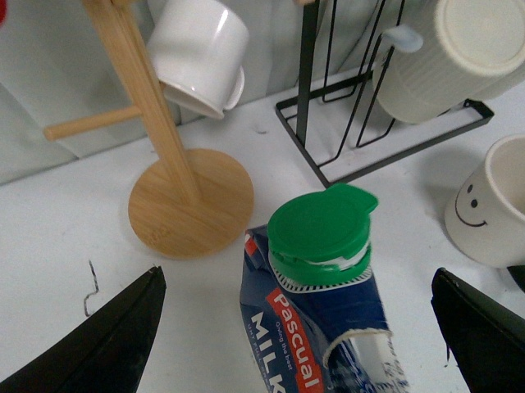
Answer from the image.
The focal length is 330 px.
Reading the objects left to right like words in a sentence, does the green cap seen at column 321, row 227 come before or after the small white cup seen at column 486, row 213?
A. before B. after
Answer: A
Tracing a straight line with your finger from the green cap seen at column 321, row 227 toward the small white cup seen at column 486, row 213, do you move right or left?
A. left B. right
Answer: B
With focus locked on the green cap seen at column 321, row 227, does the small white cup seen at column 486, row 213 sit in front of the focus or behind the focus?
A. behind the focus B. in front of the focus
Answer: A
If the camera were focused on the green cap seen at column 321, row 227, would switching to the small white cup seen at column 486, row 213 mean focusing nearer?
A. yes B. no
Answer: B
